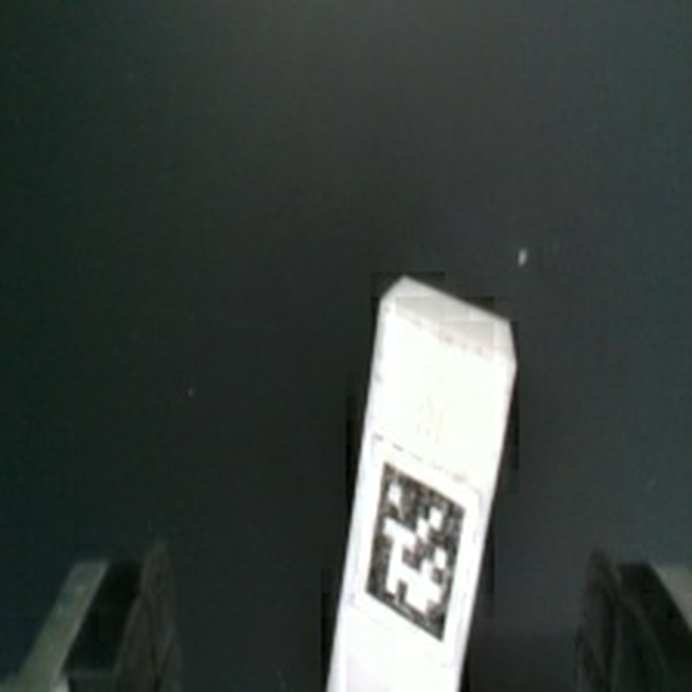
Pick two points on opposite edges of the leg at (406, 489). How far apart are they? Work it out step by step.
Physical size ≈ 3.1 cm
Edge pixels: (357, 483), (491, 501)
Size in the image = √((491 - 357)² + (501 - 483)²) = 135 px
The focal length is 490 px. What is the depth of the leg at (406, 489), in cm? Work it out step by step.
Depth = focal length · physical size / size in the image = 490 · 3.1 / 135 = 11.3 cm
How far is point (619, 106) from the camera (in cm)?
12.2
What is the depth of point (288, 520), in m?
0.159
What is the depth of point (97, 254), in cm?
16.8
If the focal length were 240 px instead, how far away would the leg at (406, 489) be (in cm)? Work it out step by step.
Depth = focal length · physical size / size in the image = 240 · 3.1 / 135 = 5.5 cm
